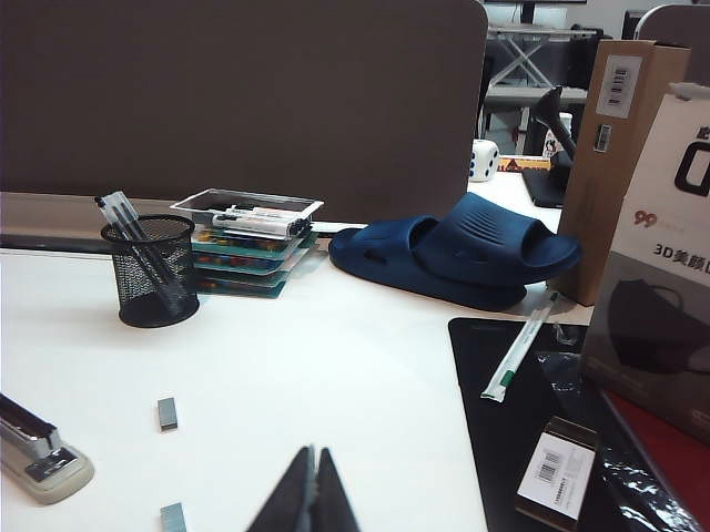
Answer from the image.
Compute the displacement from the fingertips to the stapler at (50, 470) in the end-effector frame.
Answer:
Left by 8.1 inches; down by 8.5 inches; forward by 6.0 inches.
